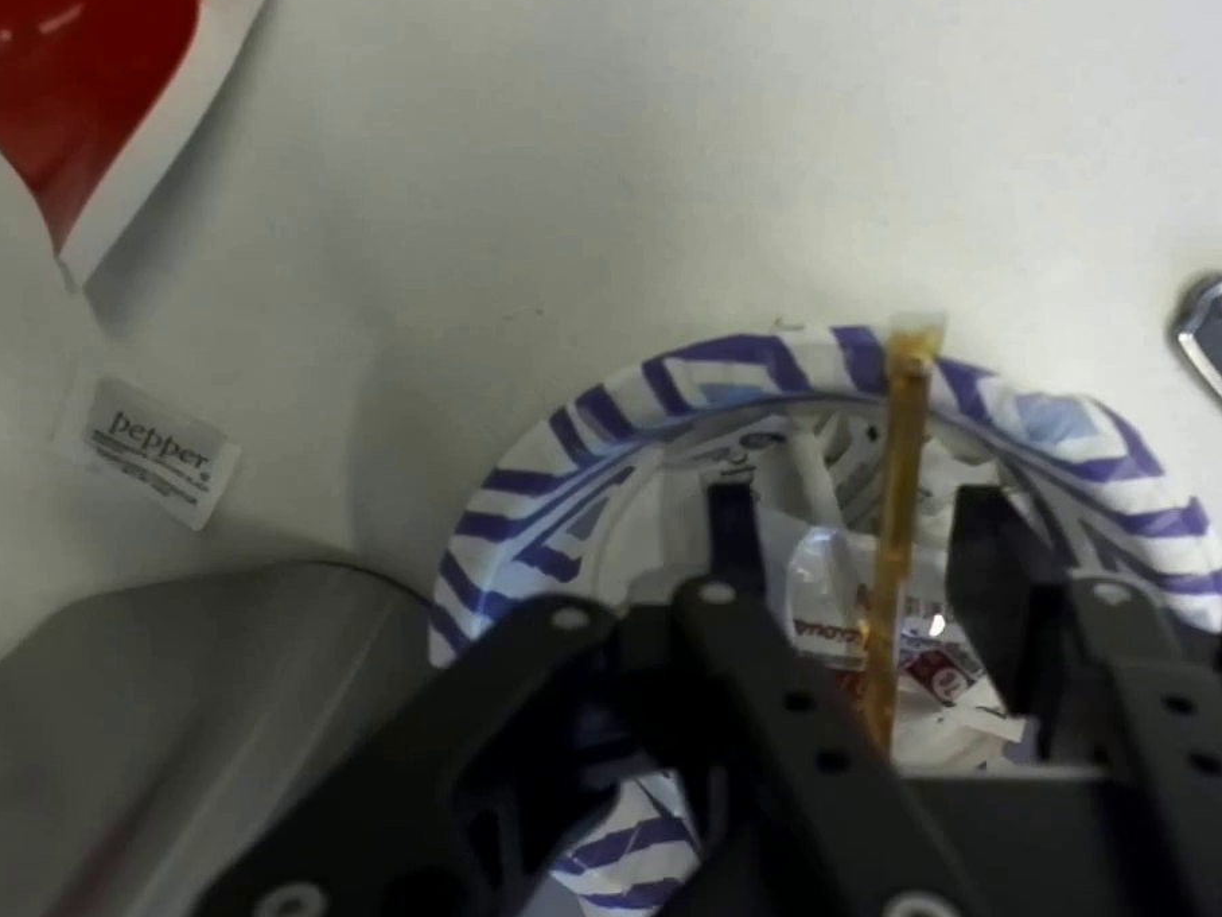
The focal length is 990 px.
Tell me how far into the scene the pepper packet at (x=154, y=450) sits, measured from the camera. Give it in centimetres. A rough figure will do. 22 centimetres or so.
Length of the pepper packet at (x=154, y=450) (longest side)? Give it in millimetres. close to 37 millimetres
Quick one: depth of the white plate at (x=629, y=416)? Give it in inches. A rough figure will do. It's about 6 inches away.
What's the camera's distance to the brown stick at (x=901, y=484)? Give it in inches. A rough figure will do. Estimated at 6 inches.
